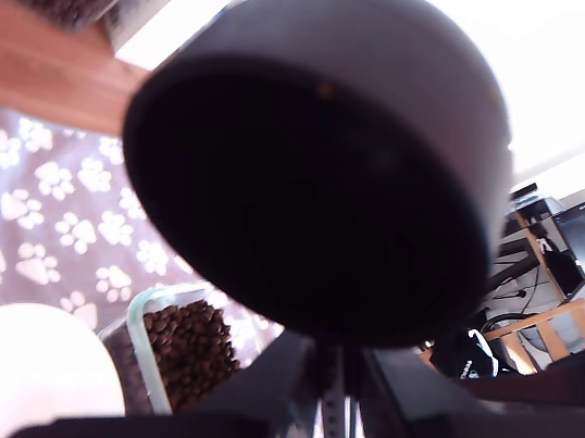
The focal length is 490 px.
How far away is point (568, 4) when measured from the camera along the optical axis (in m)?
1.120

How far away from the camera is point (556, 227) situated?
279.2 centimetres

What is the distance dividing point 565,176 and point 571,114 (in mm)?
892

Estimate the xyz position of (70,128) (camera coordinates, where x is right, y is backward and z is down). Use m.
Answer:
(-0.195, -0.445, -0.079)

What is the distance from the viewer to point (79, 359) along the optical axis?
0.286 metres

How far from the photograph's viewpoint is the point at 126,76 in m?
0.543

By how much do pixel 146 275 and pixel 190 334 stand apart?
0.071m

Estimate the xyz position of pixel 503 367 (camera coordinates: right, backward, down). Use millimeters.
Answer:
(757, -1740, 533)

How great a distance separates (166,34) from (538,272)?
9.345ft

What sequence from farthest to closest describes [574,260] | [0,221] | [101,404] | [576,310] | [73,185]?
[574,260] → [576,310] → [73,185] → [0,221] → [101,404]

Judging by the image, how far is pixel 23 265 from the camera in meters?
0.353

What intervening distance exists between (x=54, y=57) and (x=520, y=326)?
184.1cm

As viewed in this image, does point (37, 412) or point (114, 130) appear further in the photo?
point (114, 130)

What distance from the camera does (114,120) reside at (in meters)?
0.498

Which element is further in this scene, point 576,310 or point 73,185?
point 576,310

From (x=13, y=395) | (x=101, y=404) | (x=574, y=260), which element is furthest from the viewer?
(x=574, y=260)

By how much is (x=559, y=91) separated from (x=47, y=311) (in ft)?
5.530

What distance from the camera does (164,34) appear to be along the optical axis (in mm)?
537

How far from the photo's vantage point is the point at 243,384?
9.0 cm

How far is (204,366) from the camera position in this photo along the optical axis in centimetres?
39.8

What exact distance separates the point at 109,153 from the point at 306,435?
41.3cm

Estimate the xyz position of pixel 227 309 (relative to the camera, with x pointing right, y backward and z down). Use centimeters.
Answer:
(-6.4, -49.6, 9.0)
